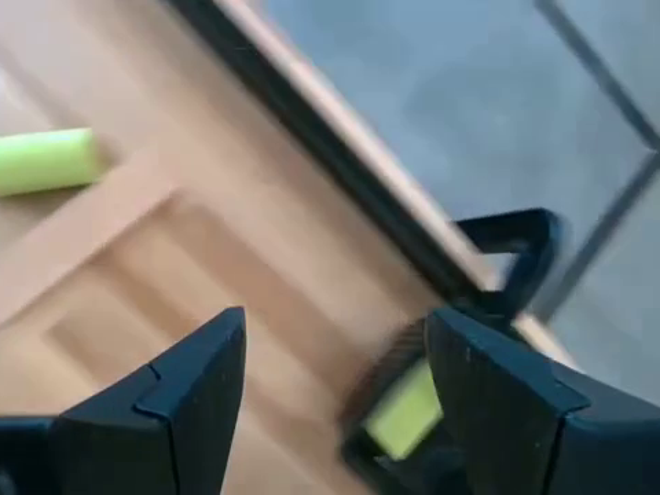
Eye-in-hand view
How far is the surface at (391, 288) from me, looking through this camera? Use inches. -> 12.0
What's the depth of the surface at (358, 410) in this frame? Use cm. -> 27.7
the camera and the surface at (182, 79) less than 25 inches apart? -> Yes
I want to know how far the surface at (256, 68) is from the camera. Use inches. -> 10.5
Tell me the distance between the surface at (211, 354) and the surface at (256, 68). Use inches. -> 9.1
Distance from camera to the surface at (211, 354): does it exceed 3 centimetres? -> Yes
